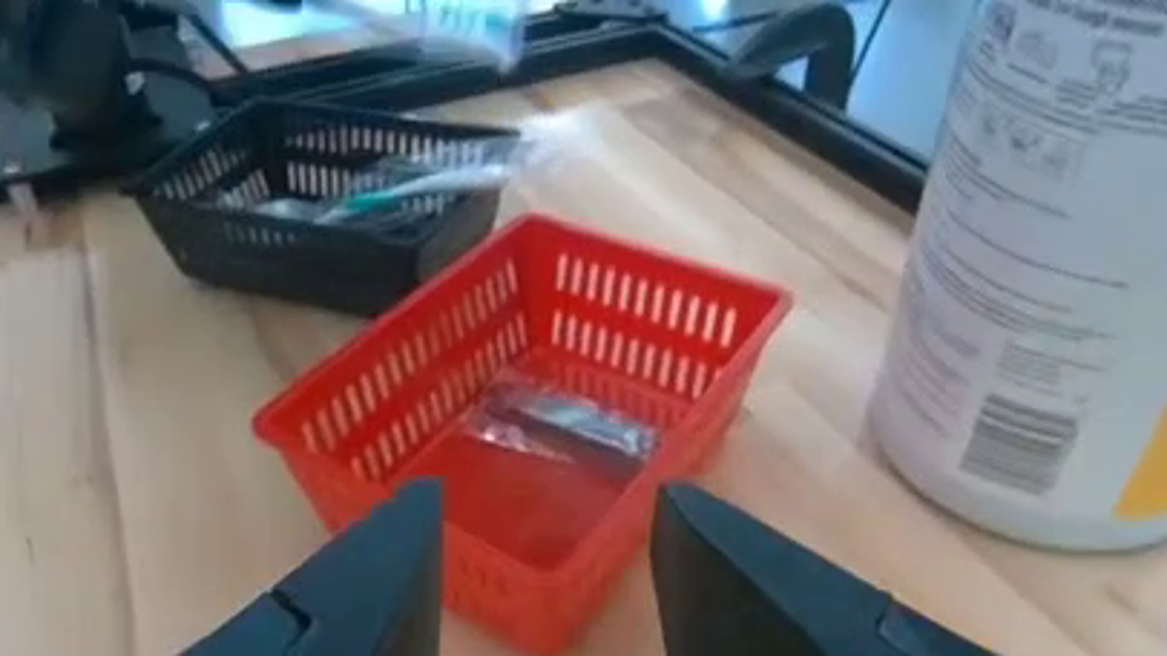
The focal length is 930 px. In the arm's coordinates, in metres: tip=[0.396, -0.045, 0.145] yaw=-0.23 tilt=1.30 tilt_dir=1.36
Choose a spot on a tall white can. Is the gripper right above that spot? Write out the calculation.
Tall white can: at (1133, 174)
Spot straight below the gripper: below the image
Gap right in the image ≈ 0.144 m
Gap up in the image ≈ 0.126 m
Image right, in the arm's axes = (cos(yaw), sin(yaw)) = (cos(-0.23), sin(-0.23)) = (0.974, -0.228)
Image up, in the arm's axes = (-sin(yaw), cos(yaw)) = (0.228, 0.974)
Move = gap right × image right + gap up × image up = 0.144 × (0.974, -0.228) + 0.126 × (0.228, 0.974) = (0.169, 0.090) m
Goal = tip + move = (0.396, -0.045) + (0.169, 0.090) = (0.565, 0.045) m
Distance to move = √(0.169² + 0.090²) = 0.191 m
Lined up (within 0.02 m)? 0.191 ≥ 0.02, so no
